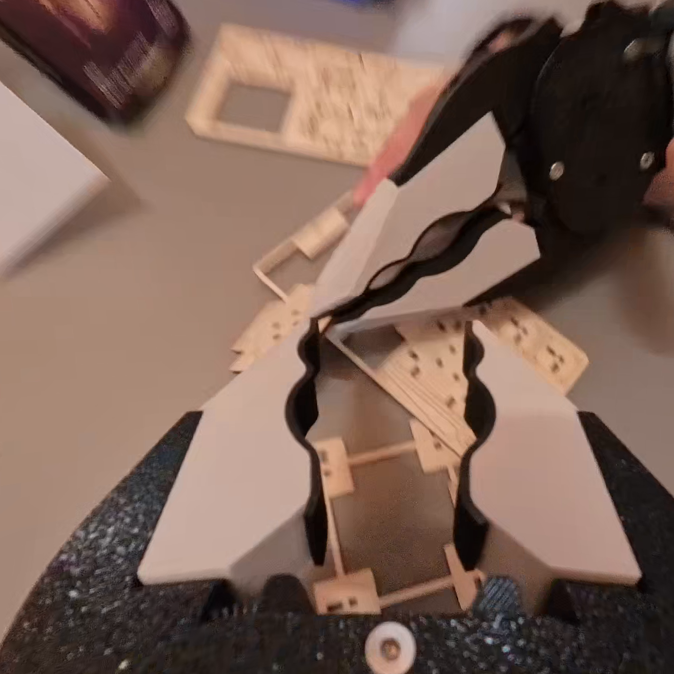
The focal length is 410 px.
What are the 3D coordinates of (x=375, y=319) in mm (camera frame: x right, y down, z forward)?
(18, -6, 176)

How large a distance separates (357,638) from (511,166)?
0.178 metres

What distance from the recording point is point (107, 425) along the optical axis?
0.210 metres

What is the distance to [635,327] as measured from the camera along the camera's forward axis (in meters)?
0.215

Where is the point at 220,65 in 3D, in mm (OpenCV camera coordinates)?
(-73, -178, 304)

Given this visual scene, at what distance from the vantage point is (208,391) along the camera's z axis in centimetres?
21.4

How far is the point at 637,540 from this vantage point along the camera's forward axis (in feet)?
0.190

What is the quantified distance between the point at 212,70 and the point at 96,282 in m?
0.164

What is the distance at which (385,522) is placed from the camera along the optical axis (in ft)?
0.597

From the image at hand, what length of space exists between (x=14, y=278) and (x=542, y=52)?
0.267m

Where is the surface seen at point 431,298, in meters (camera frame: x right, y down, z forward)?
(0.041, -0.015, 0.173)

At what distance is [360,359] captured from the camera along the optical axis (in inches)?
8.50

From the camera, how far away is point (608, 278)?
0.751 ft

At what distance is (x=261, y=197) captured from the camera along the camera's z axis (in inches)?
10.33

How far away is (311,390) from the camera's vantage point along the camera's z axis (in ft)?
0.345
